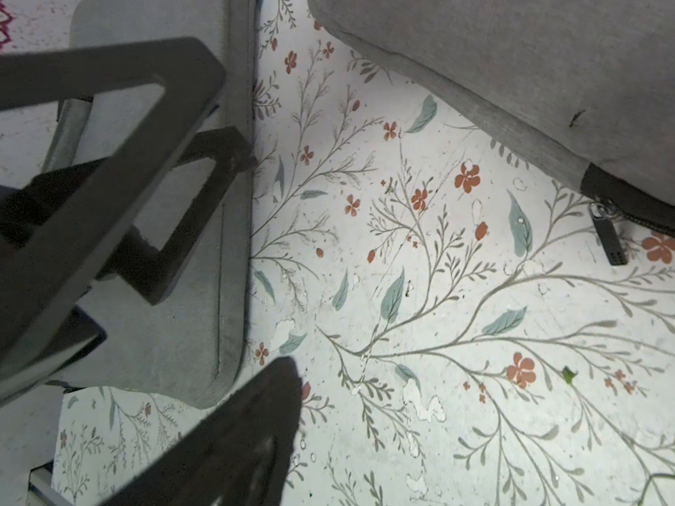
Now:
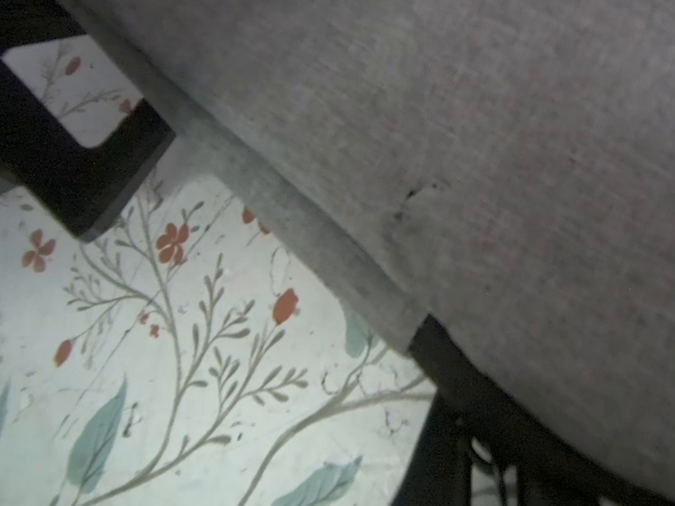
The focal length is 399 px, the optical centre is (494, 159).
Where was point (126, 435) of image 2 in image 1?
[407, 296]
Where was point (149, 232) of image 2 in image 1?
[407, 194]
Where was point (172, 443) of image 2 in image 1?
[430, 299]
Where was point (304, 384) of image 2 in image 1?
[494, 270]
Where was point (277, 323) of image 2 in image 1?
[478, 239]
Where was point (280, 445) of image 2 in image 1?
[484, 301]
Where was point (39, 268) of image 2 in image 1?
[353, 214]
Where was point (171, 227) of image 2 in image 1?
[417, 191]
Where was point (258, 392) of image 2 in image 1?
[470, 275]
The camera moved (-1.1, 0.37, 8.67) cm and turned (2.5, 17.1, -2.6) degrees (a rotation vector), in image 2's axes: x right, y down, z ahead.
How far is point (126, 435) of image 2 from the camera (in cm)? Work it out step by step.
Match in image 1: (407, 296)
Lens distortion: small, but non-square pixels can throw off triangulation
Depth by eye ≈ 12.0 cm
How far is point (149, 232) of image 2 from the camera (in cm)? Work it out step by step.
Match in image 1: (407, 194)
Lens distortion: small
Corrected for the turn = (407, 194) rotated by (-2.5, -17.1, 2.6) degrees = (266, 210)
Disparity in x = 266 - 149 = 117 px
Pixels from centre = 266 - 494 = -228 px
Depth = (focal length * move right - pixels from centre * move ahead) / disparity = (399 * (-1.1) - (-228) * 8.67) / 117 = (-438.9 - (-1976.76)) / 117 = 1537.86 / 117 = 13.1 cm
